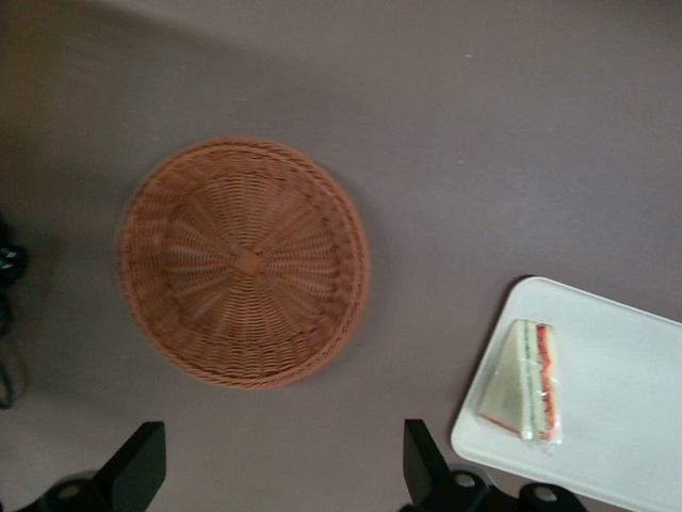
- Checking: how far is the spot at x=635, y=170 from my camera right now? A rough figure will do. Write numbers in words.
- four hundred ninety-five millimetres
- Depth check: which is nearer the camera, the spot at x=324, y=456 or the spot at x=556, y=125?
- the spot at x=556, y=125
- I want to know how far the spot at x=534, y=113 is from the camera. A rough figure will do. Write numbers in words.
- four hundred eighty-seven millimetres
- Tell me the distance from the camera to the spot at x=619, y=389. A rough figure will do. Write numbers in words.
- five hundred forty-three millimetres
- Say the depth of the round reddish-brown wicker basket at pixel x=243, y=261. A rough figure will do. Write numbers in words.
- five hundred twelve millimetres
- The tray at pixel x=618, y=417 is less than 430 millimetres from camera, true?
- no
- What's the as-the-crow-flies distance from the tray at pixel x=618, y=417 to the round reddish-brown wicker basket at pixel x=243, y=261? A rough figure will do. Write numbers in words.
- five hundred thirty-five millimetres
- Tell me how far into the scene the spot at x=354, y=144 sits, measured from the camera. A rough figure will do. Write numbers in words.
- four hundred ninety-eight millimetres
